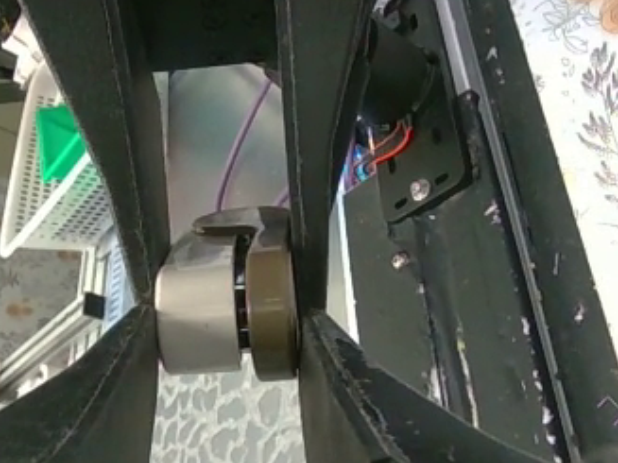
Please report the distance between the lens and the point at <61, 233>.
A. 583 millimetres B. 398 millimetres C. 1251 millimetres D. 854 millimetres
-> D.
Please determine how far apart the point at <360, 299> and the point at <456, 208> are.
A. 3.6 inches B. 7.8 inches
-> A.
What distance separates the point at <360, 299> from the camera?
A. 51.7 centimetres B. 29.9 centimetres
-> A.
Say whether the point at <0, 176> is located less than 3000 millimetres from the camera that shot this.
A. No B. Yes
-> B.
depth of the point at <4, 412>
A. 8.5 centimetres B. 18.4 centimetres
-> A.
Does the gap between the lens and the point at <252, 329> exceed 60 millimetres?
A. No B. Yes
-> B.
